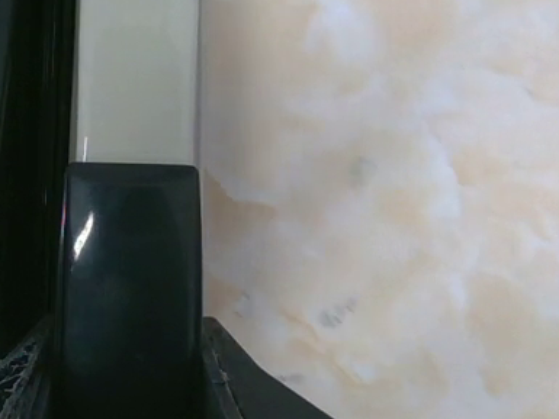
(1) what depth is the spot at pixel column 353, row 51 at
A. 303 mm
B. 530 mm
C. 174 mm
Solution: C
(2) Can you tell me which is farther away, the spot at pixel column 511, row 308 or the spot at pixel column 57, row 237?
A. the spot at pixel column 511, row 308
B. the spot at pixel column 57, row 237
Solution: A
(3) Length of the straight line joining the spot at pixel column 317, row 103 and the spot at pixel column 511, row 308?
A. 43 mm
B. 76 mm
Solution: B
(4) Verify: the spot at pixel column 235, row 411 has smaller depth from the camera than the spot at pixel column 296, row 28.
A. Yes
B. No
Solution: A
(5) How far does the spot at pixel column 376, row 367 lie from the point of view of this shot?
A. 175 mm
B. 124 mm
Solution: A
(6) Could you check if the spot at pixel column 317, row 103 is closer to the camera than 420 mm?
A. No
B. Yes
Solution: B
